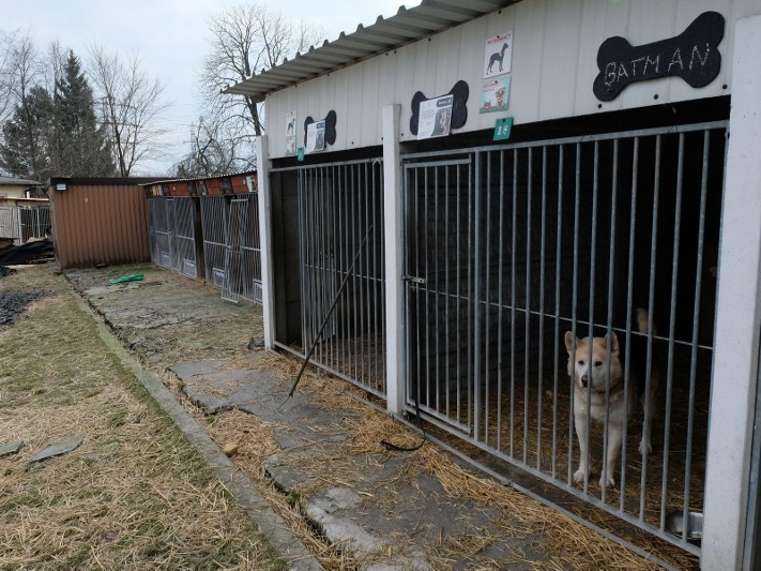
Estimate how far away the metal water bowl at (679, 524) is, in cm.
281.1
